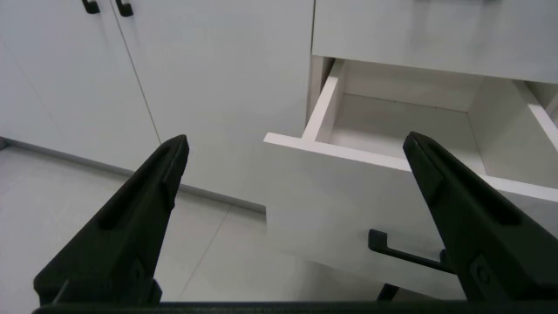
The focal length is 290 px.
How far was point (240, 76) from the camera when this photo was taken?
1.705 ft

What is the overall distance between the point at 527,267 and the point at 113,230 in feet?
0.344

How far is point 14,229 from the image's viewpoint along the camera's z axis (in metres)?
0.781

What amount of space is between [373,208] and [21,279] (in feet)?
2.776

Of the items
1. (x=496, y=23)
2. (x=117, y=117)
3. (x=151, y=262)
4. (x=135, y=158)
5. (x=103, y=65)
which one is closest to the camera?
(x=151, y=262)

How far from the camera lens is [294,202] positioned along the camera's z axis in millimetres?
345

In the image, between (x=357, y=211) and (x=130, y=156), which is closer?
(x=357, y=211)

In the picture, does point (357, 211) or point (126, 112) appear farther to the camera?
point (126, 112)

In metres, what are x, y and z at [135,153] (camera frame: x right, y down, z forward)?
(-0.375, -0.021, 0.752)

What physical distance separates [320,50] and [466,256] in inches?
16.29

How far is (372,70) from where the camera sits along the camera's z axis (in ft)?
2.034

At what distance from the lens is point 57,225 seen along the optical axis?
2.581 ft

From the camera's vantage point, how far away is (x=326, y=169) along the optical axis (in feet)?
0.972

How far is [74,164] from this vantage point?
0.947 metres

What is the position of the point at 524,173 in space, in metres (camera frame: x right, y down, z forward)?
(0.349, 0.017, 0.398)

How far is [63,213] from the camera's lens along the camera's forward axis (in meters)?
0.814

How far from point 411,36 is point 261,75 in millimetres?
245

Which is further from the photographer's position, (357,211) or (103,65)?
(103,65)

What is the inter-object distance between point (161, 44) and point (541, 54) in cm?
58.6

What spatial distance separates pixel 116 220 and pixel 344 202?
0.267 m

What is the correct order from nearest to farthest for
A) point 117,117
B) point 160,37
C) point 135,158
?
point 160,37
point 117,117
point 135,158

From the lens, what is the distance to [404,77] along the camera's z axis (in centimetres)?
61.1

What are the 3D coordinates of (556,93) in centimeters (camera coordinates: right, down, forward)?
(40.1, -9.6, 40.6)
